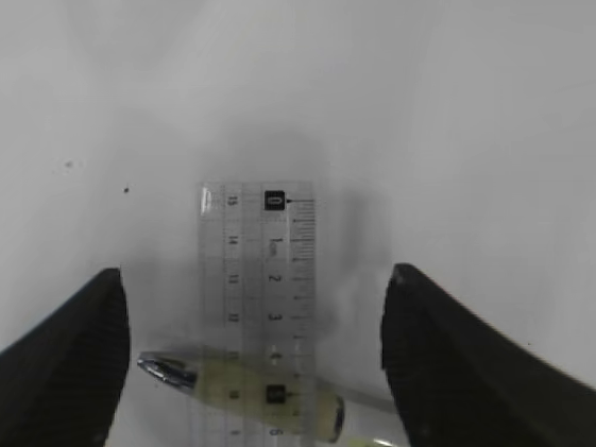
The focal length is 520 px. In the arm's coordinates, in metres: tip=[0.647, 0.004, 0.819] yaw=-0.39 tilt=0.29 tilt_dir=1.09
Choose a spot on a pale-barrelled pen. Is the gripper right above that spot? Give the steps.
Pale-barrelled pen: pixel (245, 394)
Spot straight below the gripper: (249, 252)
Gap right in the image ≈ -0.001 m
Gap up in the image ≈ -0.035 m
Image right, in the arm's axes = (cos(yaw), sin(yaw)) = (cos(-0.39), sin(-0.39)) = (0.925, -0.380)
Image up, in the arm's axes = (-sin(yaw), cos(yaw)) = (0.380, 0.925)
Move = gap right · image right + gap up · image up = -0.001 · (0.925, -0.380) + (-0.035) · (0.380, 0.925) = (-0.014, -0.032) m
Goal = tip + move = (0.647, 0.004) + (-0.014, -0.032) = (0.633, -0.028) m
Length of the move = √((-0.014)² + (-0.032)²) = 0.035 m
Lined up (within 0.02 m)? 0.035 ≥ 0.02, so no
